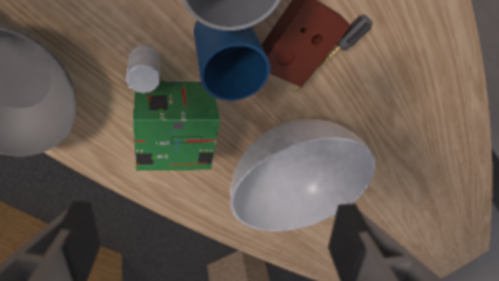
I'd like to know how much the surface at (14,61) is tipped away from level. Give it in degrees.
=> 0
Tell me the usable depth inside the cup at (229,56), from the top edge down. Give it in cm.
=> 7.2
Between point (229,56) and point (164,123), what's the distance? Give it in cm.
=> 9.4
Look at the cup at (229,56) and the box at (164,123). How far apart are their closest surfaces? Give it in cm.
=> 3.4
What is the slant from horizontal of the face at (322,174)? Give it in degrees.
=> 48
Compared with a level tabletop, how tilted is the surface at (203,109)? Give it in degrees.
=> 90
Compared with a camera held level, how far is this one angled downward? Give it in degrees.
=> 42
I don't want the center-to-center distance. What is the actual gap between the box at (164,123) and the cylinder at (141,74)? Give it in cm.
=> 1.2
